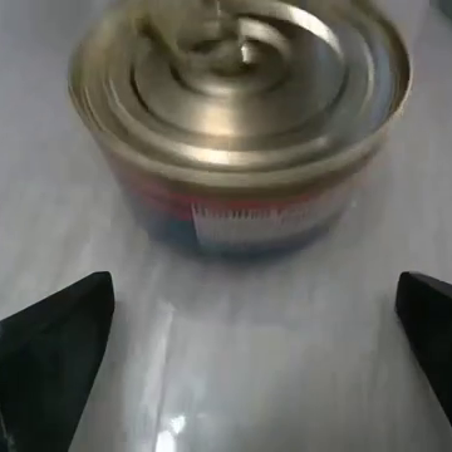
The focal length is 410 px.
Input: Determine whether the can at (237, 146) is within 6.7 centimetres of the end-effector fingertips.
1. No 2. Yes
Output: 2
